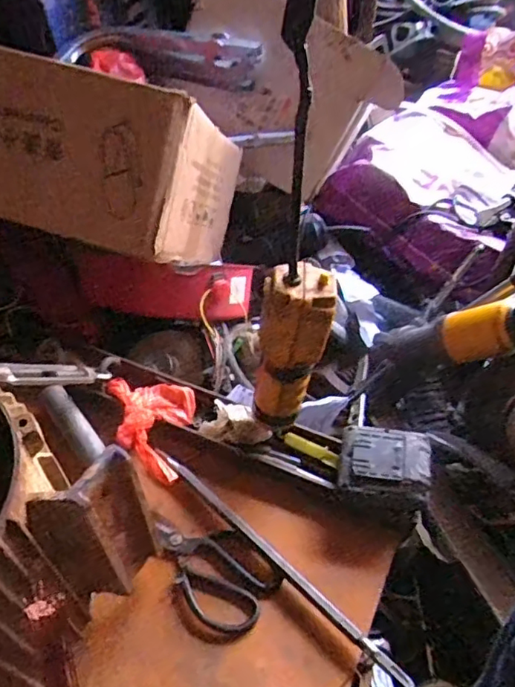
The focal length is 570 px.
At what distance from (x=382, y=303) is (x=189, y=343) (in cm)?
34.4

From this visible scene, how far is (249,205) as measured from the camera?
1.017 metres

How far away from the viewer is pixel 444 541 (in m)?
0.687

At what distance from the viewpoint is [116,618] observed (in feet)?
1.765

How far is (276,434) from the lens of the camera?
2.194 ft

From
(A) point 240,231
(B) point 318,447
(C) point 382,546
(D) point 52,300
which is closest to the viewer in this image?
(C) point 382,546

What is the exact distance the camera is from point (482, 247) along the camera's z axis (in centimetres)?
93.6

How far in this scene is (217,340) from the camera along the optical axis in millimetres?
772

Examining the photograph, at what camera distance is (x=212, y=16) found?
0.958 meters

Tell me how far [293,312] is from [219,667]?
0.335 m

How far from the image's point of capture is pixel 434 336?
86.7 cm

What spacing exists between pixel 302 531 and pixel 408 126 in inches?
34.50

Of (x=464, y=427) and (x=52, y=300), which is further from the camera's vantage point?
(x=464, y=427)

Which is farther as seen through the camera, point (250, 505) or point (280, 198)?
point (280, 198)

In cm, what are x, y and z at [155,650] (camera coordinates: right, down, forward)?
(-9.6, 28.9, 52.2)

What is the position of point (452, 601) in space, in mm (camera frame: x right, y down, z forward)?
(234, 308, 669)

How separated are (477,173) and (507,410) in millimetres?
509

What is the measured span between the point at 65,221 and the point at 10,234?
123mm

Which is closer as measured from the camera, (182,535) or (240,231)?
(182,535)

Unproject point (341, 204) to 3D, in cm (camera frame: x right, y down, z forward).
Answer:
(14.8, -24.5, 102.4)

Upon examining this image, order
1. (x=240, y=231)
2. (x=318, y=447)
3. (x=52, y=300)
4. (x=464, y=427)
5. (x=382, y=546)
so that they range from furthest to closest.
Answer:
(x=240, y=231)
(x=464, y=427)
(x=52, y=300)
(x=318, y=447)
(x=382, y=546)

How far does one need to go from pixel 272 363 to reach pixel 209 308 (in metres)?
0.255

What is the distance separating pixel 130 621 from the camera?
1.769 ft
